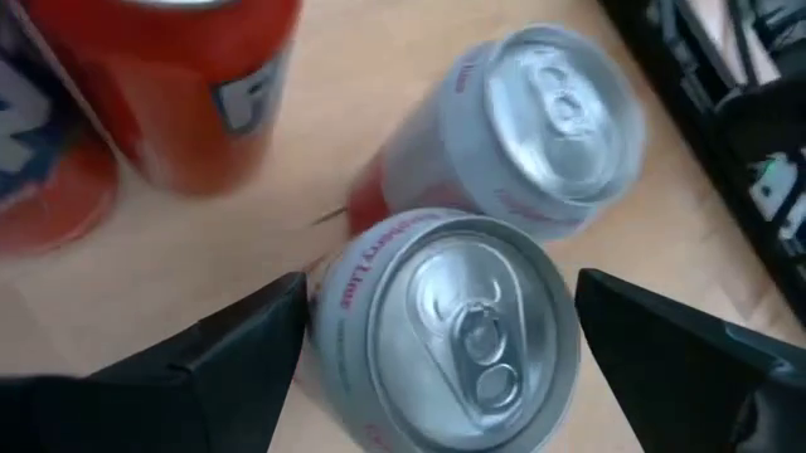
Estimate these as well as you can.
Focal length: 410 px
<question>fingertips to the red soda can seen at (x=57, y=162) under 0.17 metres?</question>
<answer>yep</answer>
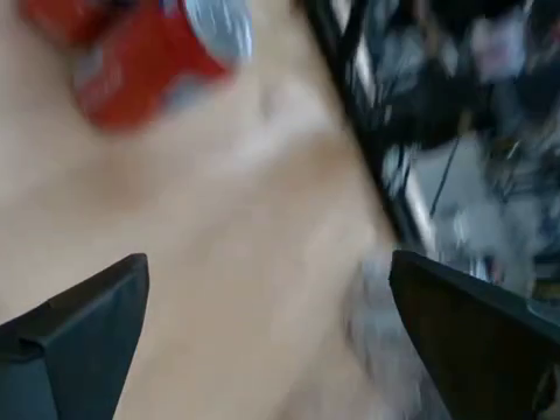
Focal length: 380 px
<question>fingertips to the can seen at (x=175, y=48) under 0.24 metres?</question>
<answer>yep</answer>
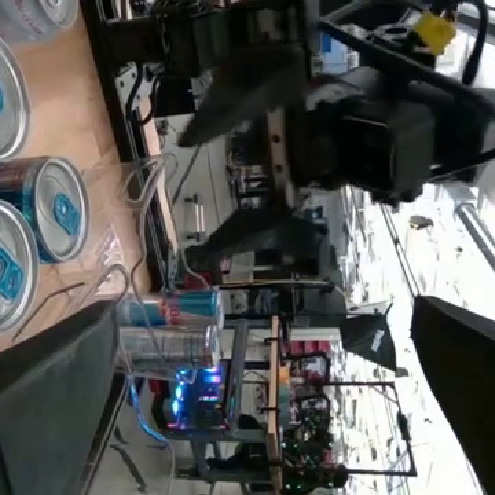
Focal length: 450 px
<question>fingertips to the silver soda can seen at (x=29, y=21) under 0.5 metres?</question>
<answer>yep</answer>
